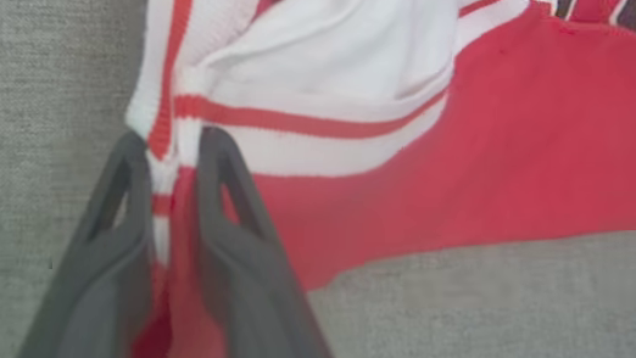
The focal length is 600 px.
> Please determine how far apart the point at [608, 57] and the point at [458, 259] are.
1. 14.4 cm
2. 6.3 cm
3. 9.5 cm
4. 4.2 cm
3
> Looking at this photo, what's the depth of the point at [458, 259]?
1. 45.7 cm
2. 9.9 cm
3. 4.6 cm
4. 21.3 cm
4
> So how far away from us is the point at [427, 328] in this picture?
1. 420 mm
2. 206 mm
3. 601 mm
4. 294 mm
2
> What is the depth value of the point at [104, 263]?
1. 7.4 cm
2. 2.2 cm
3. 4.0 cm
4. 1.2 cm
1
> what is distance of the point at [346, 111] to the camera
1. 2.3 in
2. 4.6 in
2
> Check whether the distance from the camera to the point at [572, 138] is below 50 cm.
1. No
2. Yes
2
